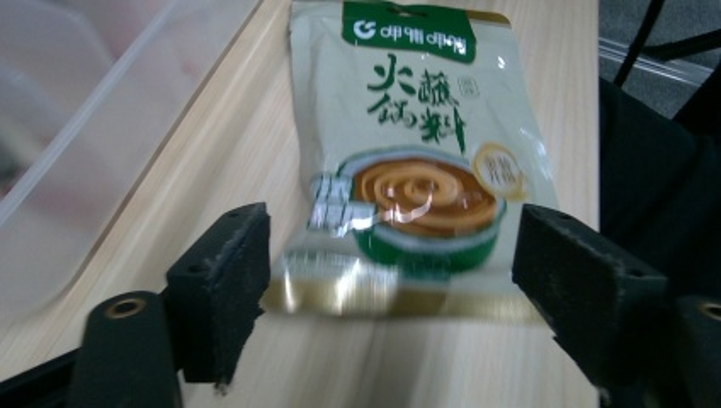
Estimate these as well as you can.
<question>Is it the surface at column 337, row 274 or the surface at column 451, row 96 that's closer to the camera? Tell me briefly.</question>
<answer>The surface at column 337, row 274, I think.</answer>
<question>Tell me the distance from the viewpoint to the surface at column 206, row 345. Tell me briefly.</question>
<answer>It's about 6.8 cm away.</answer>
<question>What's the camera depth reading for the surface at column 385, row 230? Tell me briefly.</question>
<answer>13.6 cm.</answer>
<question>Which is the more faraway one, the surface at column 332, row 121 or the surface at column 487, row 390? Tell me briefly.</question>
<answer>The surface at column 332, row 121 is further.</answer>
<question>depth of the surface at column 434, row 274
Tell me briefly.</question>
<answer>Close to 13.8 cm.</answer>
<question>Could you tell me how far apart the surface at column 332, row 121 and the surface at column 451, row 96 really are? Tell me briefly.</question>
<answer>6.6 cm or so.</answer>
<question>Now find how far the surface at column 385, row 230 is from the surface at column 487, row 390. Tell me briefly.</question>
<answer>Roughly 6.8 cm.</answer>
